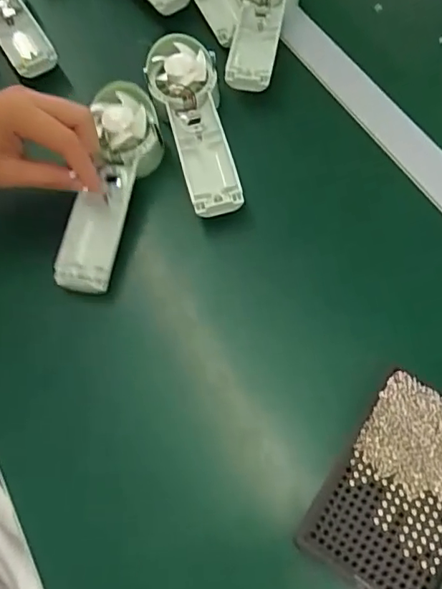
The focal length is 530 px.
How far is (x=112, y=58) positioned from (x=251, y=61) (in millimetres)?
389

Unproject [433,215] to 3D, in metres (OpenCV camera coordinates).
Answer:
(0.223, -0.083, 0.544)

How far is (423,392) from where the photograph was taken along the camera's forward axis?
1.171 ft

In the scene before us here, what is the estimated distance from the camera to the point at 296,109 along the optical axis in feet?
1.761

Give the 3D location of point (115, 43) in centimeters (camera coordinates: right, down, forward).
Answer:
(-15.1, -36.1, 75.7)

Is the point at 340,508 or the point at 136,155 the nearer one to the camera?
the point at 340,508

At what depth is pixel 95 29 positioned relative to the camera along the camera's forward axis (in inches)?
29.65

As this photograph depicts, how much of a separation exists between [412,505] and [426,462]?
2.8 centimetres

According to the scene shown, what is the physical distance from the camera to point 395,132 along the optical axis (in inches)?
21.92

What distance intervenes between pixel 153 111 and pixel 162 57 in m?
0.049

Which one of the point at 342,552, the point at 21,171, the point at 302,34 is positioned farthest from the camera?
the point at 302,34

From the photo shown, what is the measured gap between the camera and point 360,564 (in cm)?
33.4

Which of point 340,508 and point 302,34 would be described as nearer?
point 340,508

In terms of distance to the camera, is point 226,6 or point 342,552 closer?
point 342,552

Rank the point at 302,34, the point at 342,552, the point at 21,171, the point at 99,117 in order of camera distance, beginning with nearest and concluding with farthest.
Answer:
the point at 342,552 → the point at 21,171 → the point at 99,117 → the point at 302,34

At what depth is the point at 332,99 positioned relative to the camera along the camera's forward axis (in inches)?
19.83

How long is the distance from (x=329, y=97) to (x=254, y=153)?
0.361ft

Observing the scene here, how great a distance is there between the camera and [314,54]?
0.545 m

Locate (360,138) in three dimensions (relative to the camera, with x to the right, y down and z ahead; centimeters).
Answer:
(14.0, -15.6, 51.8)

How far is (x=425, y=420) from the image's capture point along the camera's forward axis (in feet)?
1.149

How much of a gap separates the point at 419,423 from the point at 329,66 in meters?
0.382

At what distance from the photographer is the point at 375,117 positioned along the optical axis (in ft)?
1.826

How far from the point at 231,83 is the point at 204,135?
0.201ft
